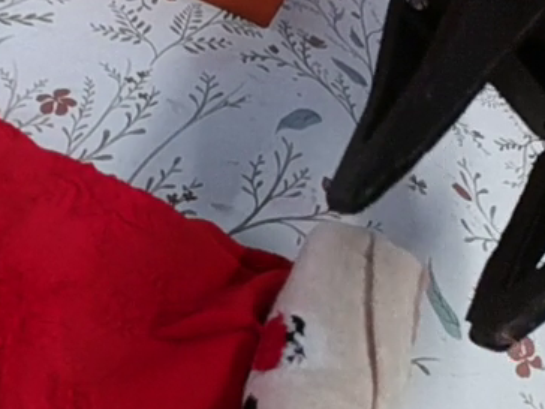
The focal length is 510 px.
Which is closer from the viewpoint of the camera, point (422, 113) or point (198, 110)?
point (422, 113)

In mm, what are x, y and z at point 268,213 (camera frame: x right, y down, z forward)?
(-1, 3, 163)

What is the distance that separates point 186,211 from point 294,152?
0.05 metres

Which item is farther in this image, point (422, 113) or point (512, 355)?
point (512, 355)

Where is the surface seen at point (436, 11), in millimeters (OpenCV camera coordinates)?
(42, -50, 121)

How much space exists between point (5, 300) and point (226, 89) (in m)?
0.12

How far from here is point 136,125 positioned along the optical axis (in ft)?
0.55

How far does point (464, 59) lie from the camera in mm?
89

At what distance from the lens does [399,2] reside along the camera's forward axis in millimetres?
127

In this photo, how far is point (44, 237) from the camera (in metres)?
0.11

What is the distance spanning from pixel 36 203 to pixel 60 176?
0.01 m

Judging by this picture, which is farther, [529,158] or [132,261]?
[529,158]

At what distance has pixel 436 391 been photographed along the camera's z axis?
0.14 m

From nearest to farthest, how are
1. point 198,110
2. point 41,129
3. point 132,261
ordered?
point 132,261 → point 41,129 → point 198,110

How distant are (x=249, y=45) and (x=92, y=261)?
0.480 feet

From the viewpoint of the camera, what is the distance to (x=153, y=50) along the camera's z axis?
0.20m

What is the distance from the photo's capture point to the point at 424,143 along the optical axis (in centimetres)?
9.3

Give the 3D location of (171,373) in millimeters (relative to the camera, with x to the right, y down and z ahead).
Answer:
(-20, 33, 95)

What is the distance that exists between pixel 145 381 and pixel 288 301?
0.03m

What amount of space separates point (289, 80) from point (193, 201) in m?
0.09

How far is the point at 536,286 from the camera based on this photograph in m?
0.11

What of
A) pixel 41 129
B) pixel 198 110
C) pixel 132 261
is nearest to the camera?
pixel 132 261

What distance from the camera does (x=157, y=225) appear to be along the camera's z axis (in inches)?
4.88
